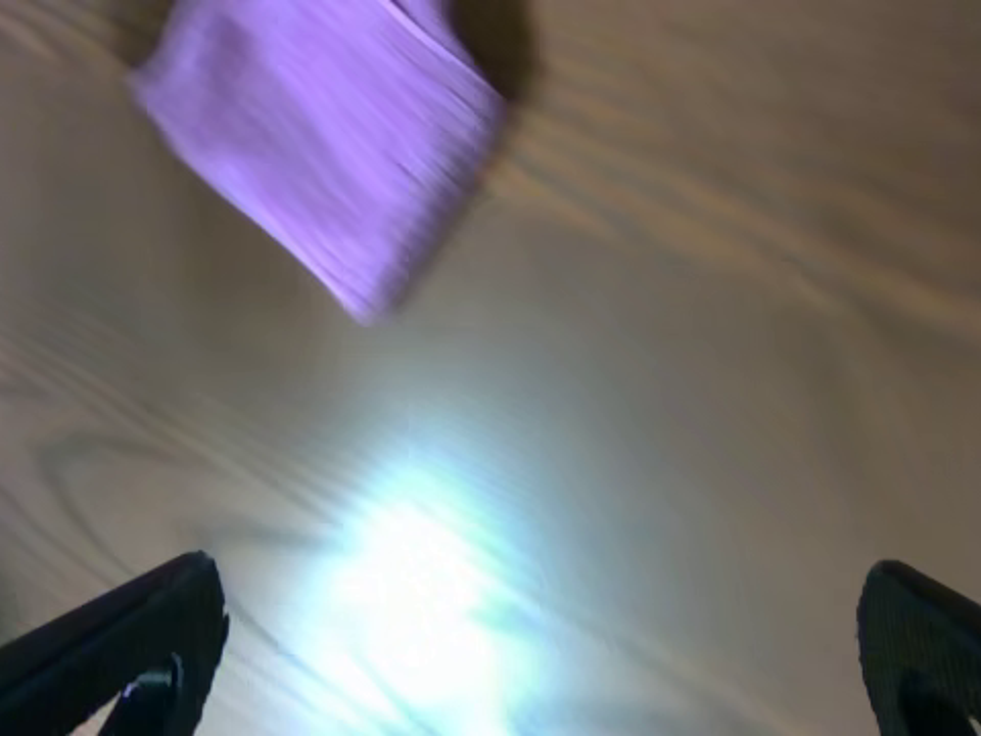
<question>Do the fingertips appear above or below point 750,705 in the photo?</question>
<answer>above</answer>
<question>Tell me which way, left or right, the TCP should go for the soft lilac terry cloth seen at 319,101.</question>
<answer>left</answer>
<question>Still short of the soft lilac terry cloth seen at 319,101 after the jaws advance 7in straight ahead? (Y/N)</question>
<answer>Y</answer>
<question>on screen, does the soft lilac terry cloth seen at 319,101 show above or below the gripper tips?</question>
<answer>above</answer>
